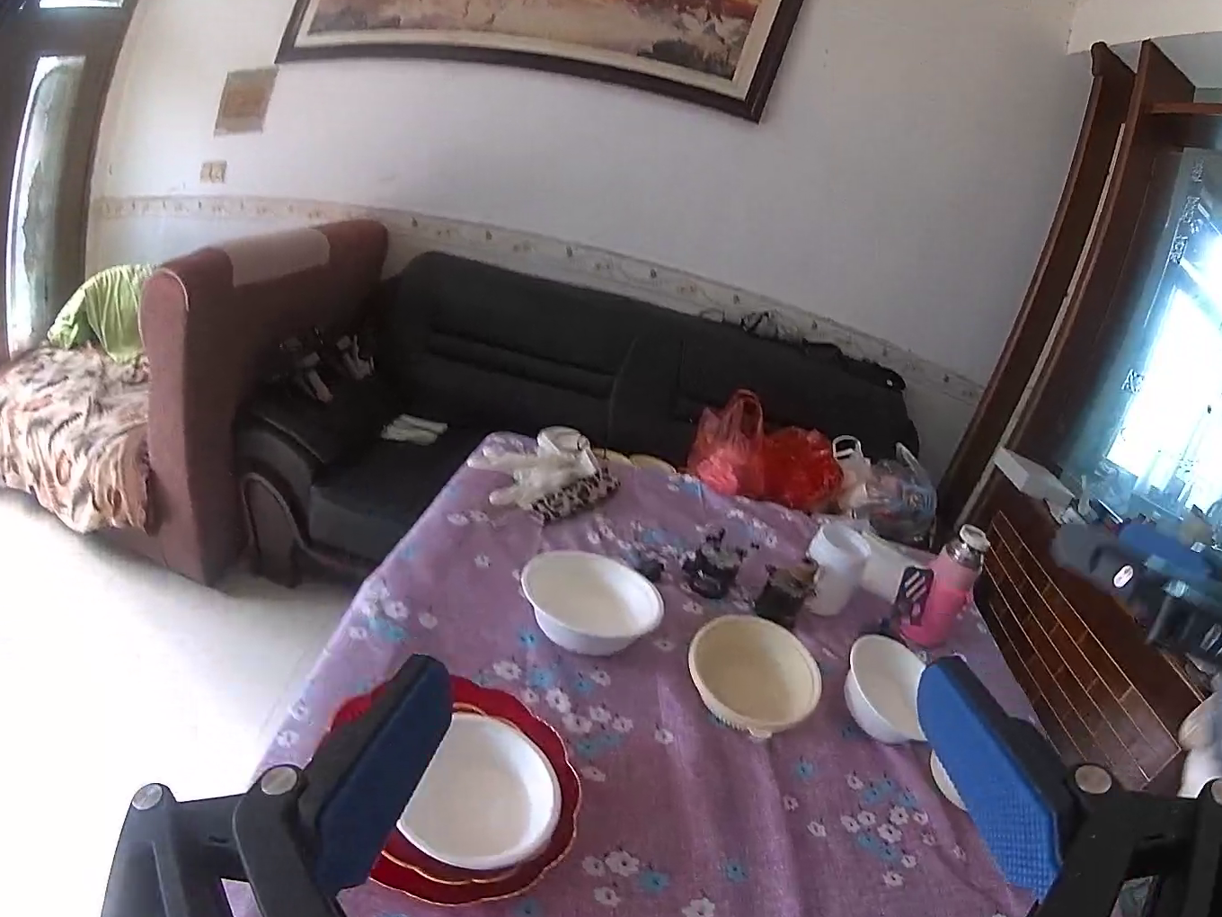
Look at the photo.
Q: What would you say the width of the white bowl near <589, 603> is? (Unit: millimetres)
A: The white bowl near <589, 603>: about 146 mm.
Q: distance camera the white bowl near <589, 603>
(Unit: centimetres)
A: I'd estimate 61.6 cm.
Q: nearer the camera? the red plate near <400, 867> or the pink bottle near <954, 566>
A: Should be the red plate.
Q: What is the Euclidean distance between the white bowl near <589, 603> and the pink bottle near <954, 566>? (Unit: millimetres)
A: Around 489 mm.
